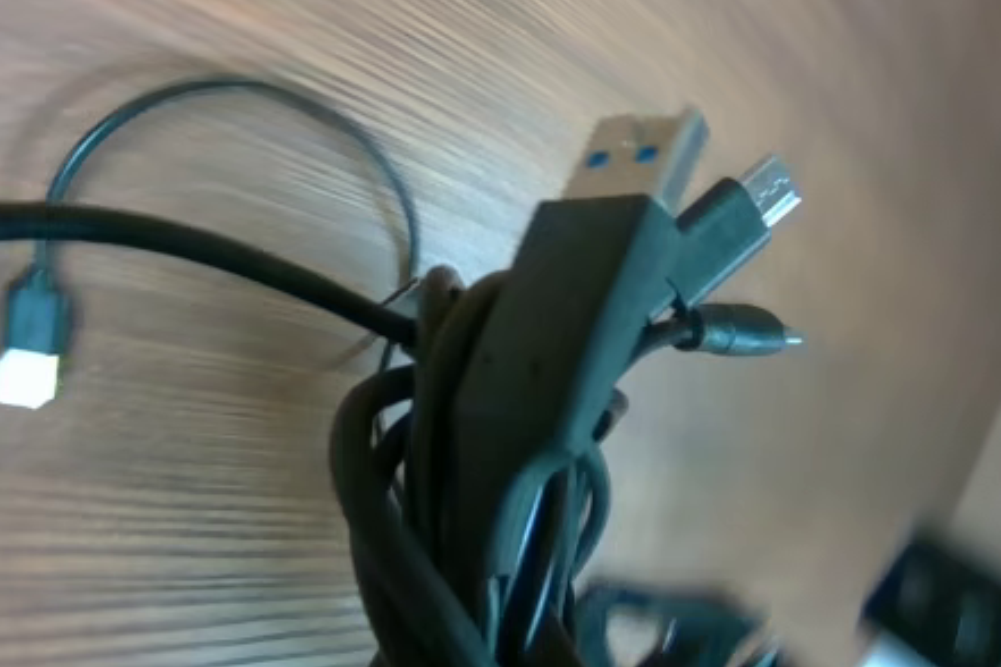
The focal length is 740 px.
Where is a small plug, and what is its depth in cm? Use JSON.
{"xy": [39, 307], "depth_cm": 18.5}
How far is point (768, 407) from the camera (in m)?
0.450
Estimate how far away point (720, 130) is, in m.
0.338
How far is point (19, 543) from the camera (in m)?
0.204
